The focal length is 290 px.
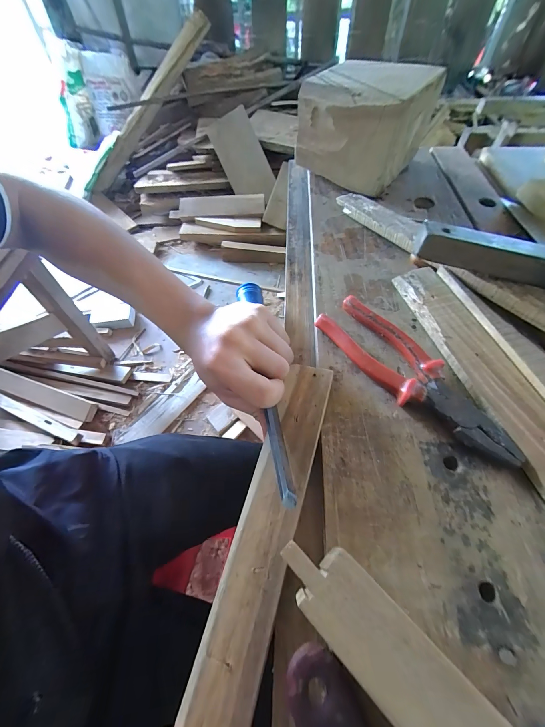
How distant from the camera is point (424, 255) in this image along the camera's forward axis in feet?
0.88

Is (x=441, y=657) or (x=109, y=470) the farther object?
(x=109, y=470)

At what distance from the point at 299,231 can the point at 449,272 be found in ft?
0.65

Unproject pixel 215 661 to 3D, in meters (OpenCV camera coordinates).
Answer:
(-0.034, 0.176, 0.171)

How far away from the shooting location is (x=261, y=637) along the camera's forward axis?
0.558 feet

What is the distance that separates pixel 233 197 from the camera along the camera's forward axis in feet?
5.66

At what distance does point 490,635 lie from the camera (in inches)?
6.23

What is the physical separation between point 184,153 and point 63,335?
1551 millimetres

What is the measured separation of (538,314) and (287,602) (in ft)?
0.96

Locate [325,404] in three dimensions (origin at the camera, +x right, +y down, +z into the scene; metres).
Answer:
(0.042, 0.033, 0.230)

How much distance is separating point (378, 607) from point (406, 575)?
0.05m

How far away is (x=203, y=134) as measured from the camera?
1771 millimetres

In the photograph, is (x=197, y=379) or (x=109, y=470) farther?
(x=197, y=379)

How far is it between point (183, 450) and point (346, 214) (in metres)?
0.40

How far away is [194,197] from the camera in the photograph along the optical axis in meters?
1.75

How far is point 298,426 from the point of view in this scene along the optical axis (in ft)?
0.74

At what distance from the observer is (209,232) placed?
5.570 feet

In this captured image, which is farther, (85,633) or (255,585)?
(85,633)

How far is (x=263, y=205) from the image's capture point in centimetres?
174.3

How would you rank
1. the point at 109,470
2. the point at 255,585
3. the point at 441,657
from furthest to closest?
the point at 109,470 → the point at 255,585 → the point at 441,657

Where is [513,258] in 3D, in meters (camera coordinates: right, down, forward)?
(0.208, -0.091, 0.249)

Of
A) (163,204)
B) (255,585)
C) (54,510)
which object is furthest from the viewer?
(163,204)

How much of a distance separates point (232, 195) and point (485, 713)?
6.618 feet
